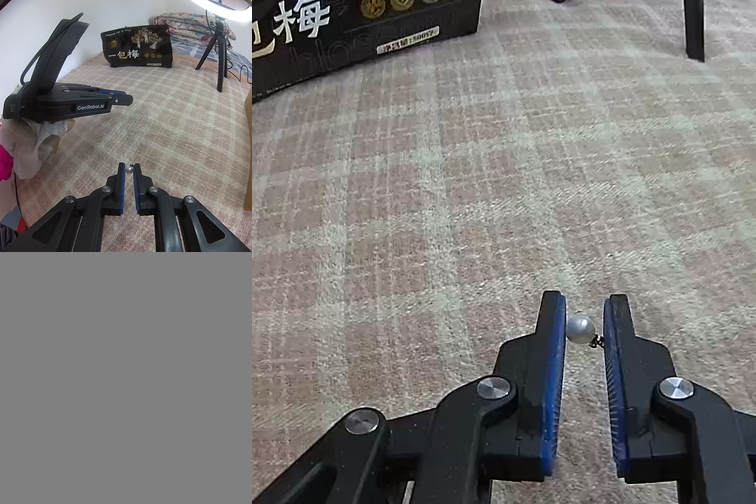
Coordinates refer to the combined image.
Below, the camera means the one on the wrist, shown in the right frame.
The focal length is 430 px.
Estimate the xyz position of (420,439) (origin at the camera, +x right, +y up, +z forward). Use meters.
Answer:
(-0.017, -0.037, 0.077)

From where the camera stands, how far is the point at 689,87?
0.237 m

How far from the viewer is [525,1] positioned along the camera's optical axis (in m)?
0.310

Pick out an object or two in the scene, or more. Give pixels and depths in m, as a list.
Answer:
- pearl earring (580, 327): 0.150 m

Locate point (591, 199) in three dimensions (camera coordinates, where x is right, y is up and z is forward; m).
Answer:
(0.039, 0.024, 0.188)

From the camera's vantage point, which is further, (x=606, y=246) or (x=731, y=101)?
(x=731, y=101)

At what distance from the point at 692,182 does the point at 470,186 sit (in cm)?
10.8

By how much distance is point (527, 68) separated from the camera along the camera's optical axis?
0.249 meters

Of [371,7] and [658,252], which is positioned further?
[371,7]

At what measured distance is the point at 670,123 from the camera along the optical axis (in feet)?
0.712

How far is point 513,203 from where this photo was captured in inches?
7.42

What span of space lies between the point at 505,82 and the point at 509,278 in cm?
13.3

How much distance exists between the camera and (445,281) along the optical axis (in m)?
0.167

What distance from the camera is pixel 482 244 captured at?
176 mm

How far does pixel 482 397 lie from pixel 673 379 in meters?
0.038

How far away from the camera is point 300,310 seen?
0.524 feet

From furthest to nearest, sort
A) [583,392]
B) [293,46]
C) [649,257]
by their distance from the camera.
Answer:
1. [293,46]
2. [649,257]
3. [583,392]

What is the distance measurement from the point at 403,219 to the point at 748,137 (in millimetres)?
195
